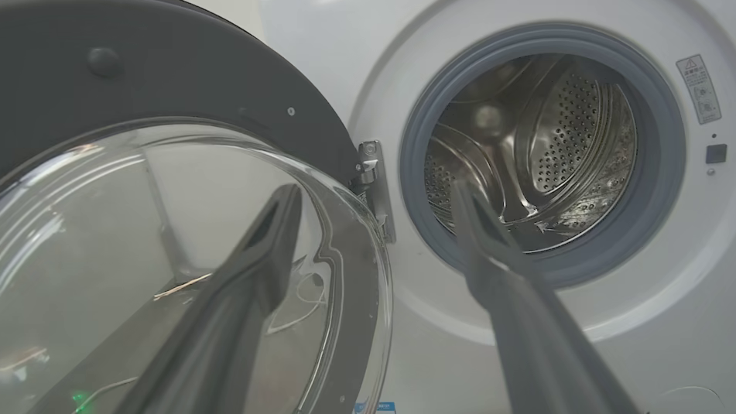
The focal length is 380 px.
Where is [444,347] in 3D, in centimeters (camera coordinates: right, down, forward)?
(10.8, 19.8, 55.0)

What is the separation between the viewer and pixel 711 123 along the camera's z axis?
0.40 m

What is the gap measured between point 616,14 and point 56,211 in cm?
51.4

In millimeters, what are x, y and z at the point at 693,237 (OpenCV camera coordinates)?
(413, 42, 453)

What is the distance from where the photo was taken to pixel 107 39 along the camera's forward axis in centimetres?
22.2

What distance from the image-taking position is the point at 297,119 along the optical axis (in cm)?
34.4

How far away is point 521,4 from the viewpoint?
384 millimetres

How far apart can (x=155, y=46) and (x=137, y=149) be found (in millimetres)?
69

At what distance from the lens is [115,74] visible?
229 millimetres

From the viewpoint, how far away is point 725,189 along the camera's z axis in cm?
42.2

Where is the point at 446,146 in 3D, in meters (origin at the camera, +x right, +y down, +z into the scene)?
(0.167, -0.130, 0.805)

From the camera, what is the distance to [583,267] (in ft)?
1.62

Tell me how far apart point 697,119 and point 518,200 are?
18.11 inches

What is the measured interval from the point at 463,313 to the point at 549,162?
0.44 metres

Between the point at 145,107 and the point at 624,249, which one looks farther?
the point at 624,249

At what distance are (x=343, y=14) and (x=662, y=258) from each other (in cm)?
50.3

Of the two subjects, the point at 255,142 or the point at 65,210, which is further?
the point at 255,142

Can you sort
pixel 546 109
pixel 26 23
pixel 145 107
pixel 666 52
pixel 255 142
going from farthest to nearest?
pixel 546 109 → pixel 666 52 → pixel 255 142 → pixel 145 107 → pixel 26 23

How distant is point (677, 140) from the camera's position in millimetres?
414

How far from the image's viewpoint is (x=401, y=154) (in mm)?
476

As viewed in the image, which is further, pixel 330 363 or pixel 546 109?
pixel 546 109

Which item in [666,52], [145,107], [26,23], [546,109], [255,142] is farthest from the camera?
[546,109]

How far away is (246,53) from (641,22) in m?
0.41
